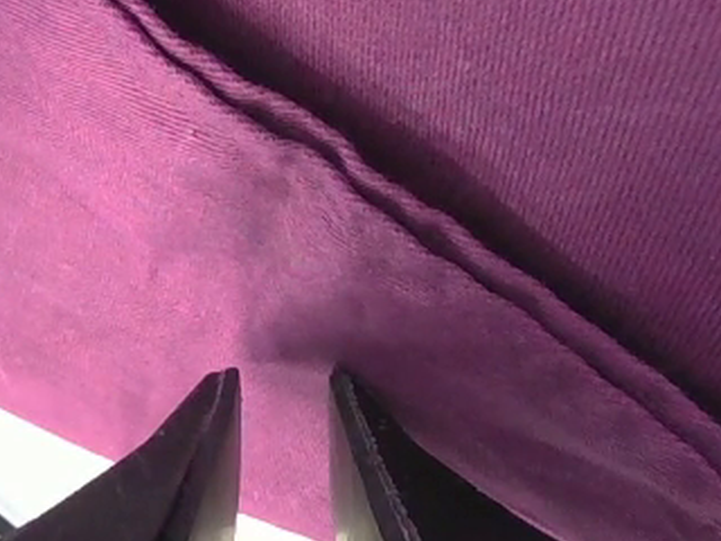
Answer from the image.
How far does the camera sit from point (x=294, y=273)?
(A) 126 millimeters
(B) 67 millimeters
A

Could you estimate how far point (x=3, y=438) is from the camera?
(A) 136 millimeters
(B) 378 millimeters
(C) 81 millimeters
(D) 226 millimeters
B

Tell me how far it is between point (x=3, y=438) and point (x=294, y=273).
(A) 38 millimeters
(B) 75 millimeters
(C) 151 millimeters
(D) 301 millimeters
D

